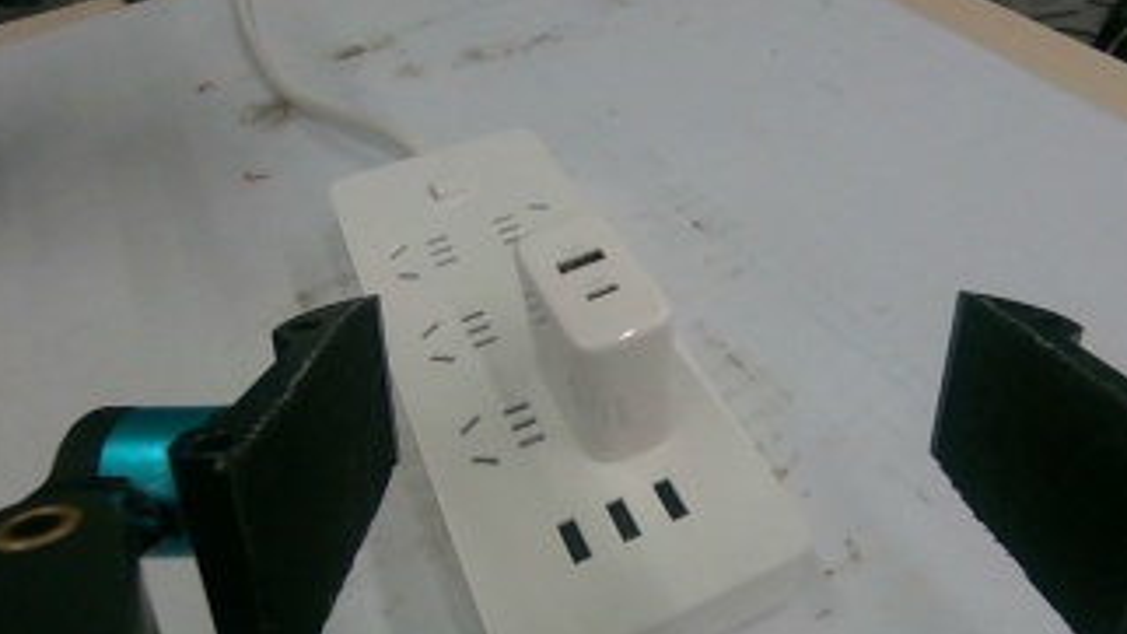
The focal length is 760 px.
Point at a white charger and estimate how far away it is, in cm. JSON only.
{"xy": [596, 302], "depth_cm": 18.5}
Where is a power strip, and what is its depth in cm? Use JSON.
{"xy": [628, 551], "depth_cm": 19.3}
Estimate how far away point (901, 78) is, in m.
0.381
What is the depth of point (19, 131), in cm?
38.9
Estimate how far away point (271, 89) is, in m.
0.402
